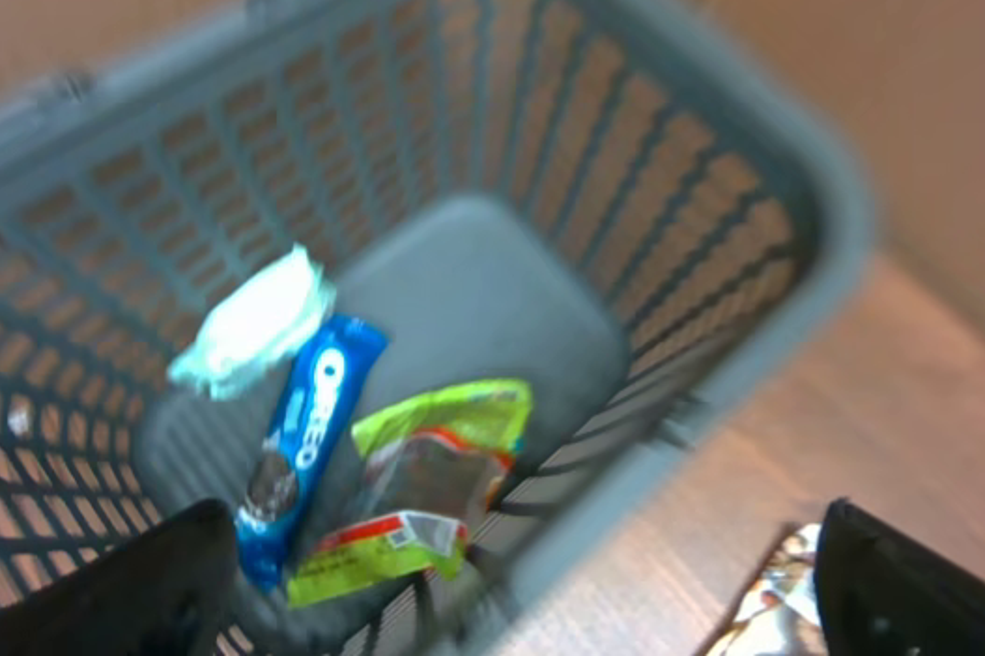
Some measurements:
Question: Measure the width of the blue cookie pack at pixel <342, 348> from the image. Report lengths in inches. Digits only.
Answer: 1.8

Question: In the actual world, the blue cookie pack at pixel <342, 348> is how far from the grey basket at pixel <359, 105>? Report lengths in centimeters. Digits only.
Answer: 17.8

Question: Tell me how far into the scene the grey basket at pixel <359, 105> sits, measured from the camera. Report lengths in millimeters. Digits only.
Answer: 375

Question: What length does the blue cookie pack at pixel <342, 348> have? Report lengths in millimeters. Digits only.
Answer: 189

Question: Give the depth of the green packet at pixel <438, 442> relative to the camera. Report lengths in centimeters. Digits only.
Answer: 40.7

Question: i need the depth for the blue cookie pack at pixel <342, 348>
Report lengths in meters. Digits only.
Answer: 0.457

